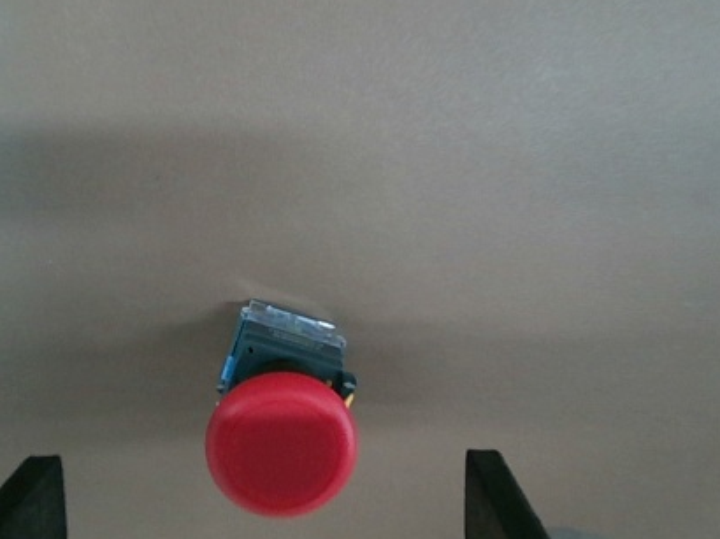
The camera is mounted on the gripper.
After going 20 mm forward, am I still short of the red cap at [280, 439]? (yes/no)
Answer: No.
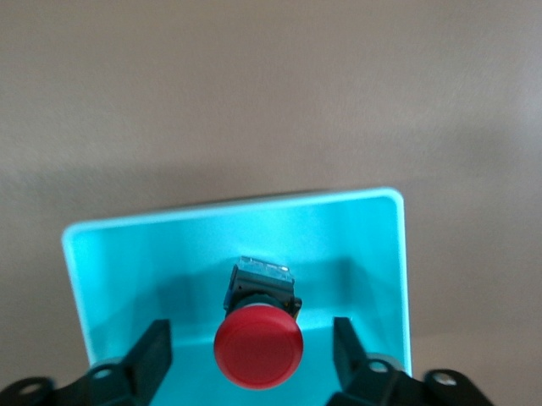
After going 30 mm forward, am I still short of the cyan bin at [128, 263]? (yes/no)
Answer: No.
